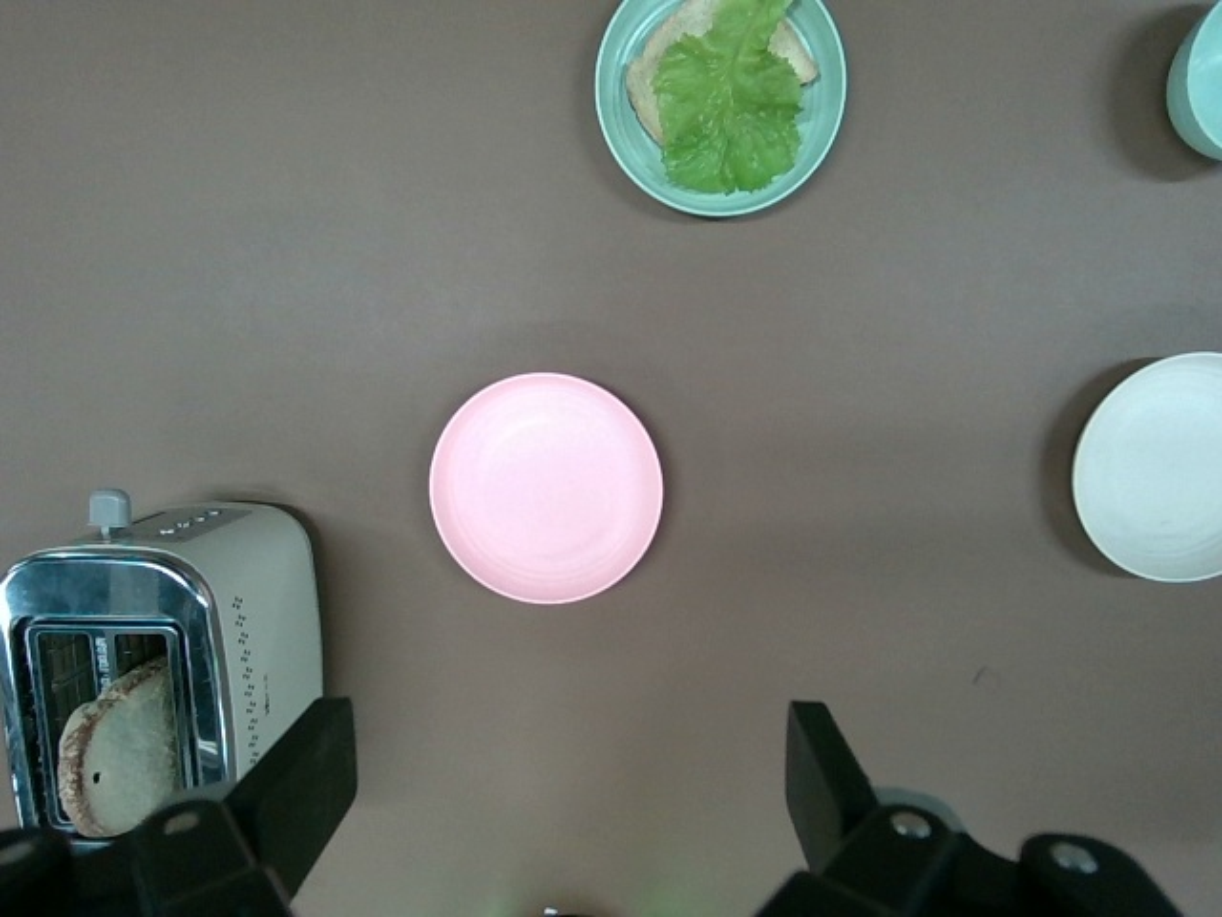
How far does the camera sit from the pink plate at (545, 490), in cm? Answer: 65.2 centimeters
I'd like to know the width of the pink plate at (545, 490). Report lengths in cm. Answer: 20.2 centimeters
